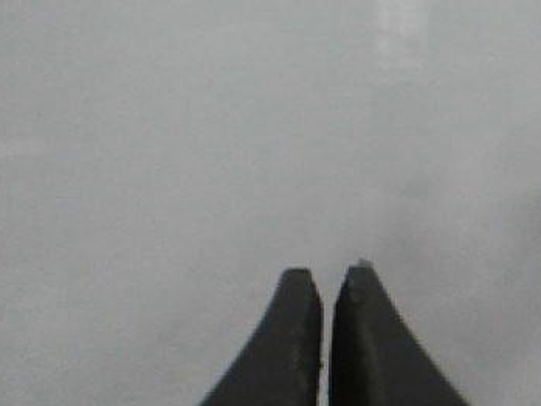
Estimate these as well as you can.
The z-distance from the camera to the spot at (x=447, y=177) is 36.6 cm.
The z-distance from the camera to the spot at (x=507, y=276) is 41.2 cm.
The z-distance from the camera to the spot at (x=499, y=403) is 42.0 cm.
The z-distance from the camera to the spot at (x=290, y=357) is 8.8 cm.
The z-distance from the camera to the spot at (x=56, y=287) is 24.2 cm.
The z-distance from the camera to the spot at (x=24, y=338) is 23.7 cm.
